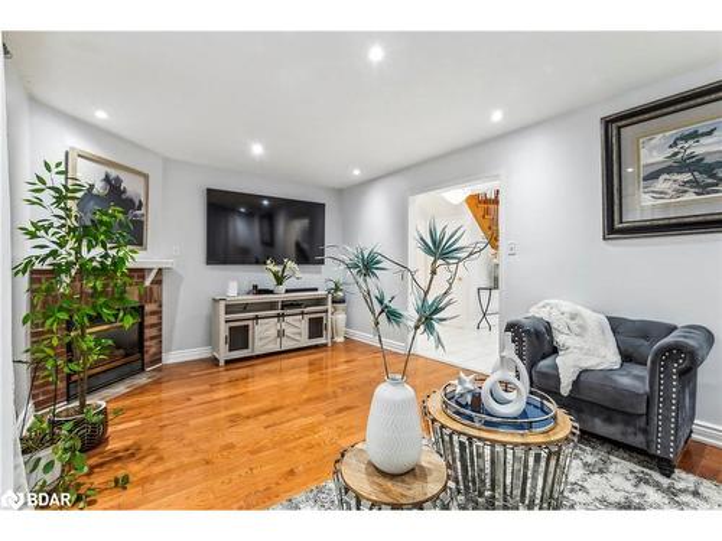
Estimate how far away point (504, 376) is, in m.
1.42
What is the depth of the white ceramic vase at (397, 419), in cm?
110.4
